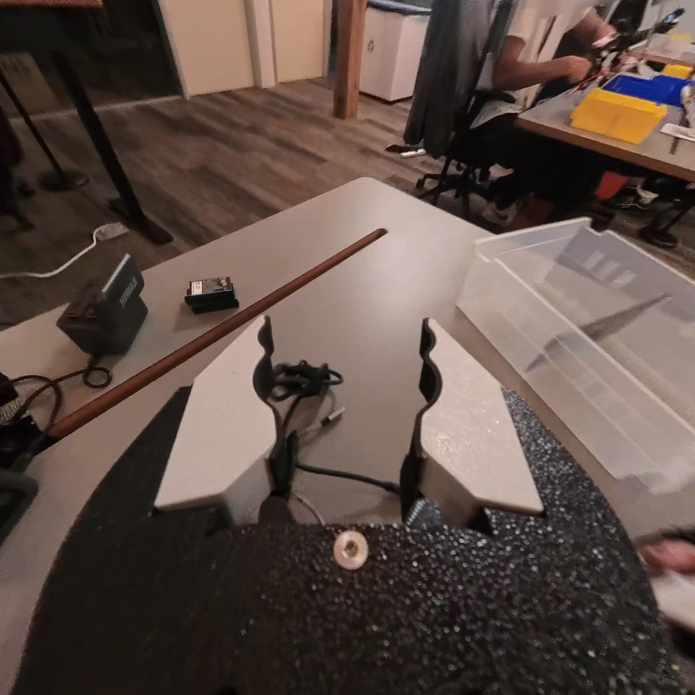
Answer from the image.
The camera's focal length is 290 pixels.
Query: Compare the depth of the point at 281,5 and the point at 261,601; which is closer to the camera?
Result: The point at 261,601
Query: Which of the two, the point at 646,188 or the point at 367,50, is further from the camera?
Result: The point at 367,50
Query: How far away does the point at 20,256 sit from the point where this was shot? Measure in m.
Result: 1.40 metres
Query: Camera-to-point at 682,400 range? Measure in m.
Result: 0.37 metres
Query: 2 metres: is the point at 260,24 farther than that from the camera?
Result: Yep
